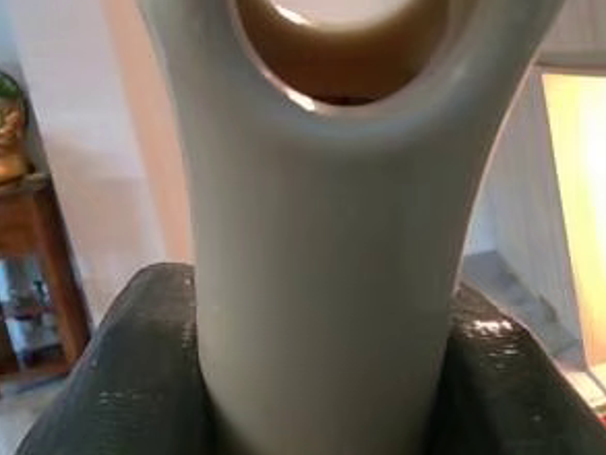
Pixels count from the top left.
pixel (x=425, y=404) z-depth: 70mm
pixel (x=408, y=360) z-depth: 65mm
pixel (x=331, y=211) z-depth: 58mm
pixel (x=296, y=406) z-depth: 65mm
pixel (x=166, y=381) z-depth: 68mm
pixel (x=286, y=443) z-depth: 68mm
